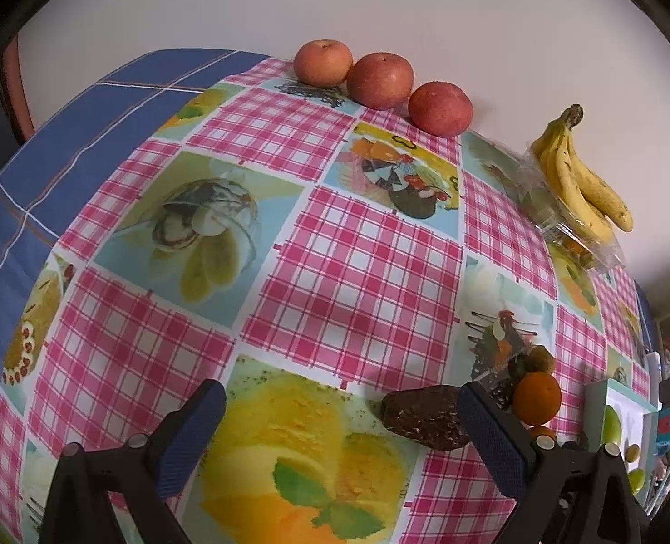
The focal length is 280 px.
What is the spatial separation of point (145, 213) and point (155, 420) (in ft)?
0.450

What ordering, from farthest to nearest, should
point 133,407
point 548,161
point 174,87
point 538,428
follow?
point 174,87 → point 548,161 → point 538,428 → point 133,407

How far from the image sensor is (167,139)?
0.199 meters

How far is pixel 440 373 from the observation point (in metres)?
0.158

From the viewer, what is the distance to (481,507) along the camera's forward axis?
11.7 cm

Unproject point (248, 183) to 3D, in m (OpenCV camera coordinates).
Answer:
(-0.063, -0.066, 0.191)

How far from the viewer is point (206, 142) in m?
0.203

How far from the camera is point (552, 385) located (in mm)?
137

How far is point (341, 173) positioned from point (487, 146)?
266 mm

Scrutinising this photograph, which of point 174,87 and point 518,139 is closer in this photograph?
point 174,87

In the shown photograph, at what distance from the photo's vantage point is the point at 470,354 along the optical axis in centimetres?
16.9

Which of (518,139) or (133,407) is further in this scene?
(518,139)

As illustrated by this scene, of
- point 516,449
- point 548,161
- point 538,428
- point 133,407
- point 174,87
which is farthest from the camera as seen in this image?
point 174,87

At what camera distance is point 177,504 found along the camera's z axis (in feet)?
0.289

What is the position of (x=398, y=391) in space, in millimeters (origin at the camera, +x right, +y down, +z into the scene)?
(34, 62, 135)

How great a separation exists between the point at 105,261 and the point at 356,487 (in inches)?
8.15

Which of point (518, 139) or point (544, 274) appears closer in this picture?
point (544, 274)

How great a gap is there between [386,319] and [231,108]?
24.4 centimetres

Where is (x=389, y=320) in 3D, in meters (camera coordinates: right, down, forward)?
(0.033, 0.029, 0.167)

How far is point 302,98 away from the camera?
0.267 metres

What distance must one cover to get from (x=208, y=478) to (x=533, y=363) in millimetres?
230

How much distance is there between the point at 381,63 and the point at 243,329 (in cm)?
30.6

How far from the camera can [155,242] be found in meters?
0.154
